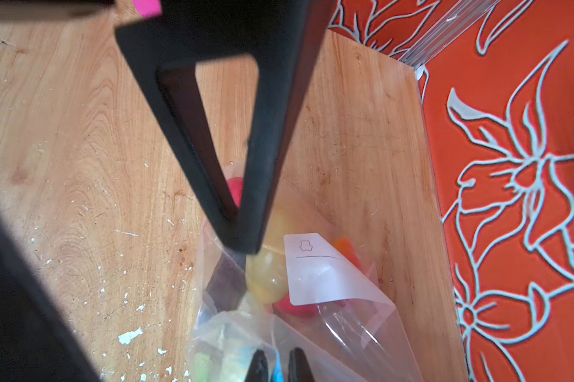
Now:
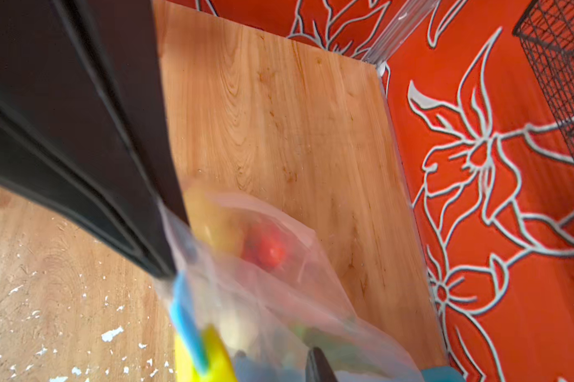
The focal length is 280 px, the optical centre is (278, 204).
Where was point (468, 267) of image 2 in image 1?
[502, 293]
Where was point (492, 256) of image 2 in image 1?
[531, 285]
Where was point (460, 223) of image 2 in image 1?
[497, 245]
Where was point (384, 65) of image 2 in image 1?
[423, 68]
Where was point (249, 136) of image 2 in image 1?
hidden
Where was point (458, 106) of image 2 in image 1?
[506, 121]
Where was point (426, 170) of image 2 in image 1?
[461, 184]
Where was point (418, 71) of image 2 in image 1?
[462, 78]
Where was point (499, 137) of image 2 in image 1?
[553, 159]
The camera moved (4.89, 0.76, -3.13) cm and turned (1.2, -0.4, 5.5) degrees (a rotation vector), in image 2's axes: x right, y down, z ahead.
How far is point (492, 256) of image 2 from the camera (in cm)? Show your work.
Same point in image 1: (531, 285)
Lens distortion: small
Corrected for the turn = (531, 285) rotated by (-1.2, 0.4, -5.5) degrees = (543, 267)
Disparity in x = 543 - 492 = 51 px
Pixels from centre = 543 - 278 = 265 px
Depth = (focal length * move right - pixels from centre * move ahead) / disparity = (280 * 4.89 - 265 * (-3.13)) / 51 = (1369.2 - (-829.45)) / 51 = 2198.65 / 51 = 43.1 cm
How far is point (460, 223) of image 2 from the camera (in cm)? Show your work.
Same point in image 1: (497, 245)
Lens distortion: small
Corrected for the turn = (497, 245) rotated by (-1.2, 0.4, -5.5) degrees = (504, 230)
Disparity in x = 504 - 460 = 44 px
Pixels from centre = 504 - 278 = 226 px
Depth = (focal length * move right - pixels from centre * move ahead) / disparity = (280 * 4.89 - 226 * (-3.13)) / 44 = (1369.2 - (-707.38)) / 44 = 2076.58 / 44 = 47.2 cm
